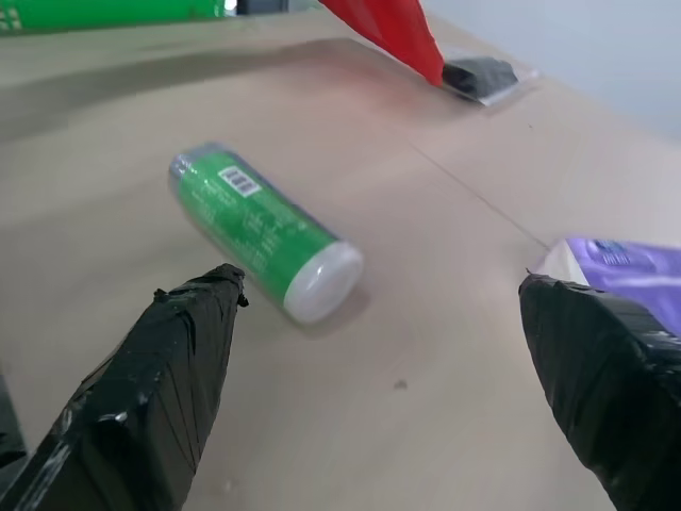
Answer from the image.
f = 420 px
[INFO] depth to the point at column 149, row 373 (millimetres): 59
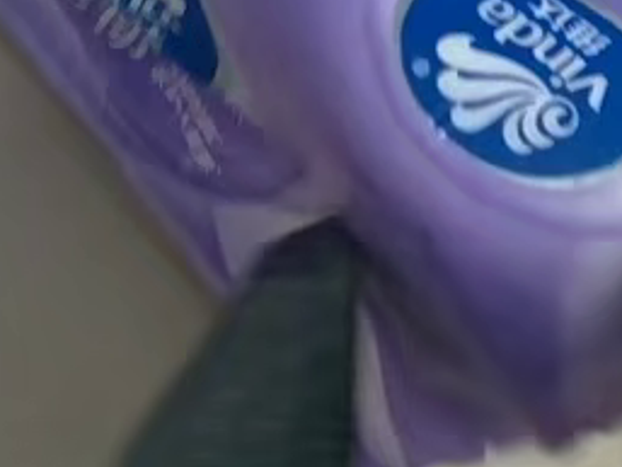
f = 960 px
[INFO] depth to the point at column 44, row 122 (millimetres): 145
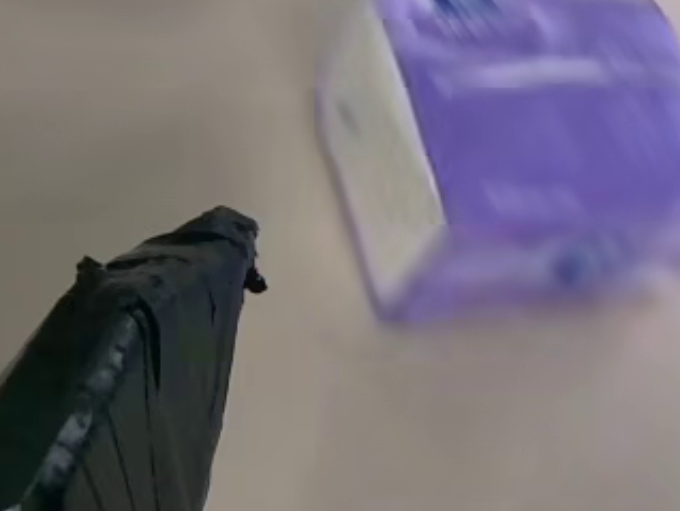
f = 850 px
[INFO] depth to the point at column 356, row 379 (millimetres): 231
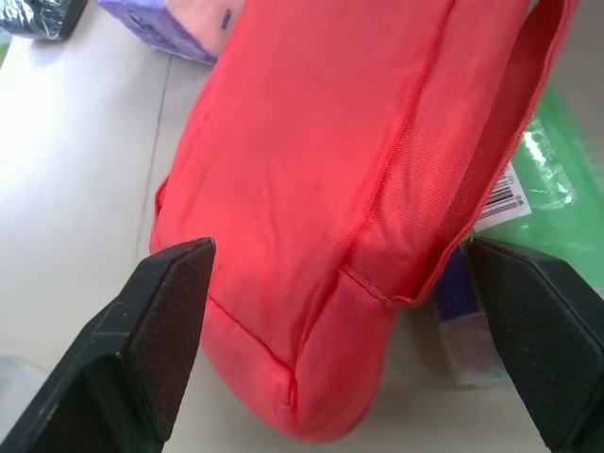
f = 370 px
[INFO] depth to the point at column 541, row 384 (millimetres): 71
